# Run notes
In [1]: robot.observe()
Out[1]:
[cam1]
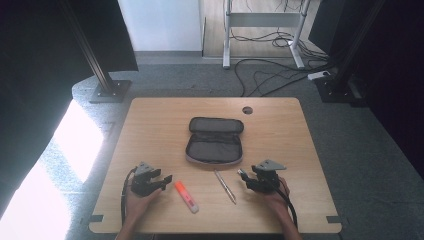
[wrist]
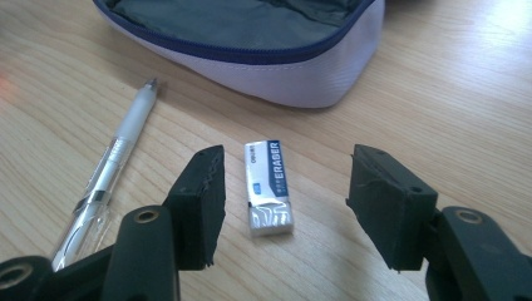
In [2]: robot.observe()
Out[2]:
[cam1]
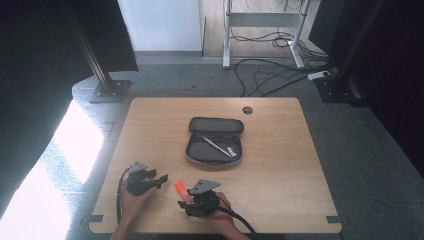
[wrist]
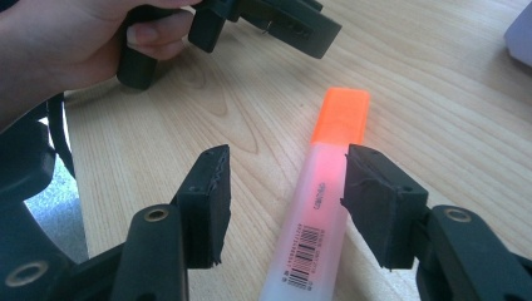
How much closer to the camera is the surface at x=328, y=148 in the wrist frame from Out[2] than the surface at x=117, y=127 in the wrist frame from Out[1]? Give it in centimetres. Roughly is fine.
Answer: 3 centimeters
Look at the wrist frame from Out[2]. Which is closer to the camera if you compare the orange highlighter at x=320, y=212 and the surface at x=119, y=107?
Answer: the orange highlighter at x=320, y=212
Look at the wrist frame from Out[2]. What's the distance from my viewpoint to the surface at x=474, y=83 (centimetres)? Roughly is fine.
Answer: about 16 centimeters
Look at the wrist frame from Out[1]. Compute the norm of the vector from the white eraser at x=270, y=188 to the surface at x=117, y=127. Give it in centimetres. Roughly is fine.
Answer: about 11 centimeters
